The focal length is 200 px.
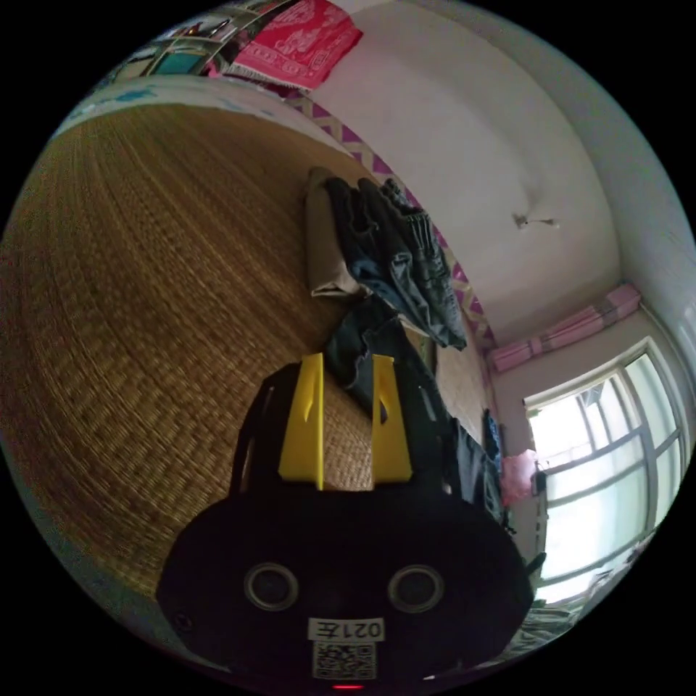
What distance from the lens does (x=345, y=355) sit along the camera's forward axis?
0.814 feet

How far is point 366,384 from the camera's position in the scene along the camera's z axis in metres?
0.256
